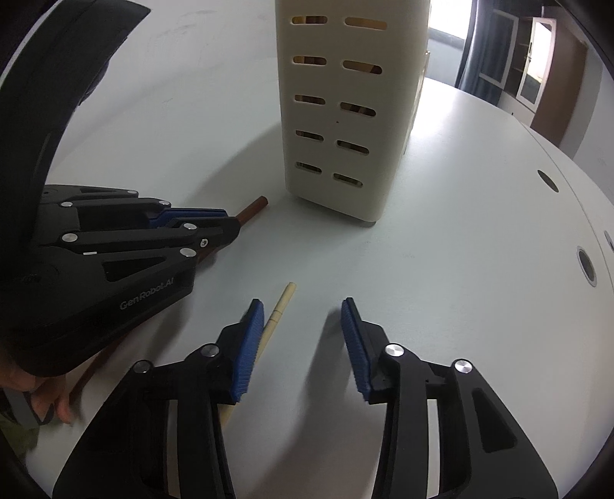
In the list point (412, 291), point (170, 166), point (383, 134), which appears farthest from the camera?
point (170, 166)

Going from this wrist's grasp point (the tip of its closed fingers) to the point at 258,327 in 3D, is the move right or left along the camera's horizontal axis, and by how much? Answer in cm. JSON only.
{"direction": "left", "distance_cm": 2.4}

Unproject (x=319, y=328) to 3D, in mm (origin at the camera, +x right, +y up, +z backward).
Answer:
(6, -41, -120)

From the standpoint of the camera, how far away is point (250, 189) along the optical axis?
0.604ft

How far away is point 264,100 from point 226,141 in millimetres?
141

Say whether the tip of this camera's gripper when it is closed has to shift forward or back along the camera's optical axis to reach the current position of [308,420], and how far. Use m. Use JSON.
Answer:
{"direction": "back", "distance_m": 0.037}

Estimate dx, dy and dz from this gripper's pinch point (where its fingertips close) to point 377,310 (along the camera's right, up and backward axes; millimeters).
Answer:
(38, 3, 3)

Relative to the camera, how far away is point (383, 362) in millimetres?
74

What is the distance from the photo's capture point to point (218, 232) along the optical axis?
130 mm

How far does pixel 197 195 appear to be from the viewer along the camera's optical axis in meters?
0.181

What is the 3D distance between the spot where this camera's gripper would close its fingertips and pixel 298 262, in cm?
3.4

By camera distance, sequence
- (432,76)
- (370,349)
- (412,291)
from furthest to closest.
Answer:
(432,76), (412,291), (370,349)

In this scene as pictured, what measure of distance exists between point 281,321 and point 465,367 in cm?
9.3

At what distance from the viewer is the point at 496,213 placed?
0.177 m

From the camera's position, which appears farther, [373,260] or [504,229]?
[504,229]

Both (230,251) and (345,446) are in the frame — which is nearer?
(345,446)

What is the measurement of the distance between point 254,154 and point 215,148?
52 mm

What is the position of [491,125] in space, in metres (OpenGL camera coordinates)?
(0.394, 0.268, -0.336)

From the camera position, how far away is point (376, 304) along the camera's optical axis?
128 mm

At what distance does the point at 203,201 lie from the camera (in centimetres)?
17.7

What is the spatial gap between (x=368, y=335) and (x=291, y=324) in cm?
4.7

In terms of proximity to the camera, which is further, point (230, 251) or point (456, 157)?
point (456, 157)

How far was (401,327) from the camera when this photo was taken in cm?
12.0

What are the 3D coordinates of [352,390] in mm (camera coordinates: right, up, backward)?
(22, -70, -101)

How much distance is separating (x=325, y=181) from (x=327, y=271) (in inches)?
2.42

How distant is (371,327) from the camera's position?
0.095 m

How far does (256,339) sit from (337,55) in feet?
0.467
